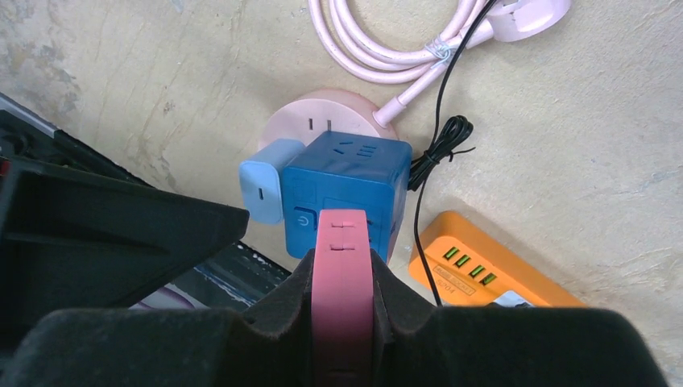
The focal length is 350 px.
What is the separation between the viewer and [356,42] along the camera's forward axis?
0.21m

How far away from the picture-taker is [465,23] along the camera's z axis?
0.19m

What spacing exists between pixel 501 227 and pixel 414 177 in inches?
3.10

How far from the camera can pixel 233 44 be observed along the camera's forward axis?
0.25 metres

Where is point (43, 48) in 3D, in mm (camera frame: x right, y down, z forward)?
(-270, -132, 306)

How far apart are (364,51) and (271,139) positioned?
84 mm

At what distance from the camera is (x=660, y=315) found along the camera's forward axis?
9.58 inches

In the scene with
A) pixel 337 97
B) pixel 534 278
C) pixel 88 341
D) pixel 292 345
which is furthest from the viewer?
pixel 534 278

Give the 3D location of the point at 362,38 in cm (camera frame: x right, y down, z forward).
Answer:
(0.8, -9.6, 21.0)

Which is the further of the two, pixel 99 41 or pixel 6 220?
pixel 99 41

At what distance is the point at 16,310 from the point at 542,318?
15.6 cm

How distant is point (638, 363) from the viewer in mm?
31

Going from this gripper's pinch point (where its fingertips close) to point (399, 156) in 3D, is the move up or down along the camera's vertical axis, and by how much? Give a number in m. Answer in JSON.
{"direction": "up", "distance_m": 0.049}

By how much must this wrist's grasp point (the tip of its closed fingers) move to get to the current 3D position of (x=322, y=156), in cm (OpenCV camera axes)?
(-1.2, -4.9, 4.0)

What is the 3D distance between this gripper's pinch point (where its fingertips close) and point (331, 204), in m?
0.04

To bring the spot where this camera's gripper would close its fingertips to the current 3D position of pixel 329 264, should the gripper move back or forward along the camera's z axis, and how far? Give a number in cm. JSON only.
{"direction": "back", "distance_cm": 4.5}

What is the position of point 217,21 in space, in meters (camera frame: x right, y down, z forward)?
(-0.092, -0.125, 0.246)

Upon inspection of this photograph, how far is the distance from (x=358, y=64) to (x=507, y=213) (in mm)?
144

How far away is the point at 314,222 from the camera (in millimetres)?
187

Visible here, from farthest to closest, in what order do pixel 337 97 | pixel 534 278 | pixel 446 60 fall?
pixel 534 278 → pixel 337 97 → pixel 446 60

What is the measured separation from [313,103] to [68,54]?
24.4 cm

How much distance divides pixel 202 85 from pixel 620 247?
323 millimetres

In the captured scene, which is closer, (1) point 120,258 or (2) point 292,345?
(2) point 292,345

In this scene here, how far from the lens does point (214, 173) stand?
31.1 centimetres

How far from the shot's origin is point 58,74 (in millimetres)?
315

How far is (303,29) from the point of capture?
23.0cm

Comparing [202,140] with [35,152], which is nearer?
[202,140]
